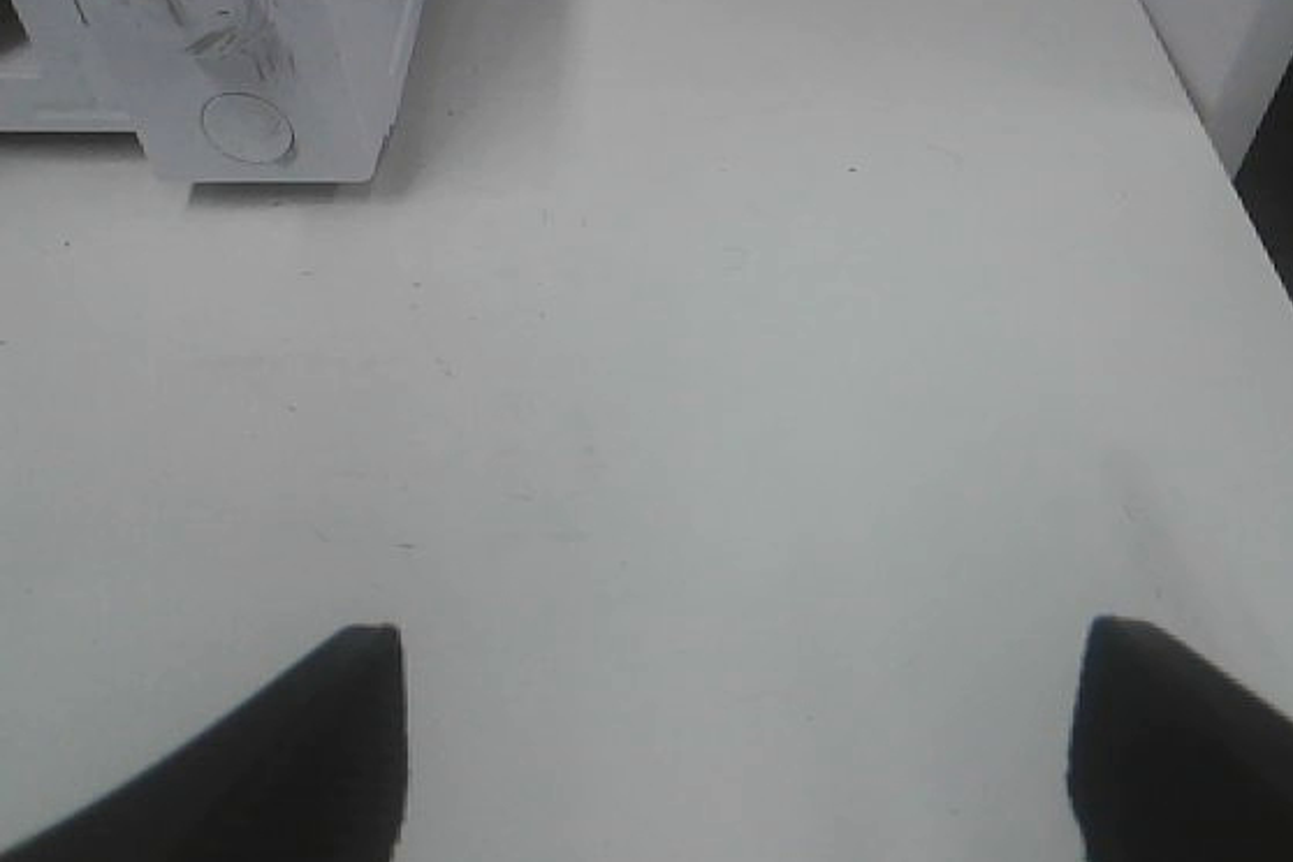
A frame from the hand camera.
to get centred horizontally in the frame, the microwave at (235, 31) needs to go right.
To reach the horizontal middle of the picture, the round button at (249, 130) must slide right.
